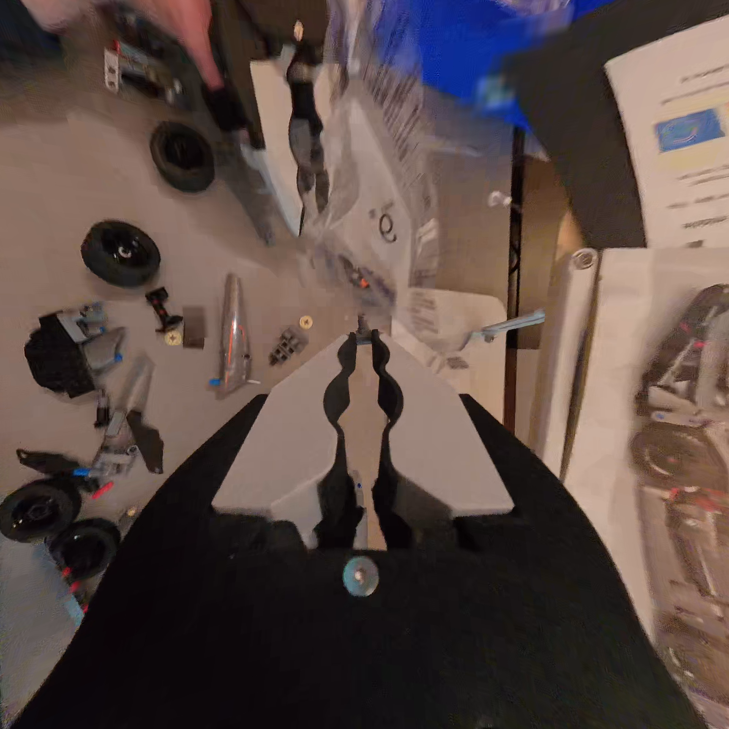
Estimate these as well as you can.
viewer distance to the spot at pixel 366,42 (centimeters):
13.5
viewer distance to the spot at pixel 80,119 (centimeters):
23.1
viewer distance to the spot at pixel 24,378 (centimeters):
22.7
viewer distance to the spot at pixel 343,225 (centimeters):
22.6
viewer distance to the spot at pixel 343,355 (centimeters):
11.6
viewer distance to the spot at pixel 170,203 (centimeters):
25.7
